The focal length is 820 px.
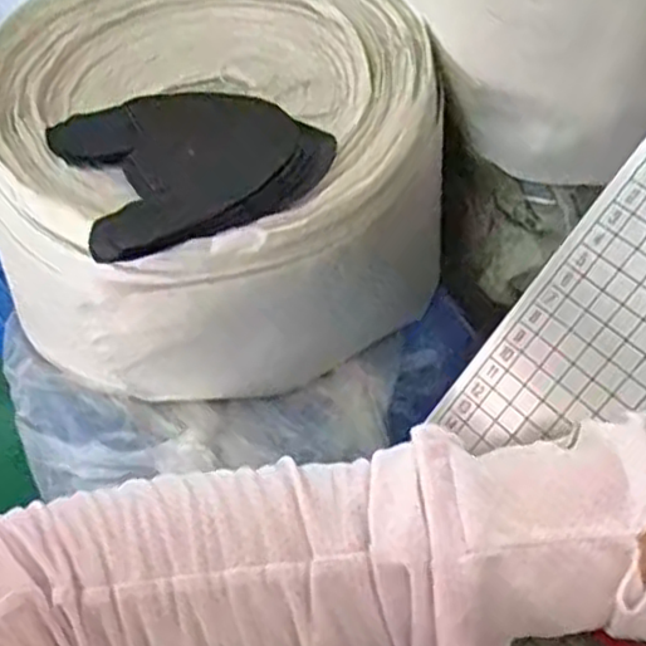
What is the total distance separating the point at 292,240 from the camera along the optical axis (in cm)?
64.7

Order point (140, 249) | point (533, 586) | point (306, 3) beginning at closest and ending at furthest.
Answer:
point (533, 586) < point (140, 249) < point (306, 3)

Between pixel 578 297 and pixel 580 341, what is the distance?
1.8 centimetres

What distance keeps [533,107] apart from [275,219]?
0.249 metres

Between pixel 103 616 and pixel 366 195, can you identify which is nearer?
pixel 103 616

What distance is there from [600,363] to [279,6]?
57.6 cm

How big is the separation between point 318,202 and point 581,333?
0.339 m

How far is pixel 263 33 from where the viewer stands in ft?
2.585

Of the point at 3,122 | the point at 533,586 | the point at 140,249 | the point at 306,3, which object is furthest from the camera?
the point at 306,3

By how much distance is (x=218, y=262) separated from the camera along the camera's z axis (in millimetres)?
635

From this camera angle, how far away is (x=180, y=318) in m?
0.660

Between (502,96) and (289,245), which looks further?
(502,96)

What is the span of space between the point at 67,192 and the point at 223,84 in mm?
177

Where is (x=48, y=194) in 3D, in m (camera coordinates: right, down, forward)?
(-0.228, -0.107, 0.677)

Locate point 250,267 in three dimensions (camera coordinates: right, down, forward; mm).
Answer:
(-57, -43, 644)

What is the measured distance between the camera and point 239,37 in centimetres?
78.5

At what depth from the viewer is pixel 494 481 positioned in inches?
10.39

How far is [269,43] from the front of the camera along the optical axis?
30.80 inches

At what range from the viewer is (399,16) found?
77.5 centimetres

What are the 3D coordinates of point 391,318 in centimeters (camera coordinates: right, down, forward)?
(6.9, -0.4, 84.4)

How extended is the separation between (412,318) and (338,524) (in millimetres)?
604

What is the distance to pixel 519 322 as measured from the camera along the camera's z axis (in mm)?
365
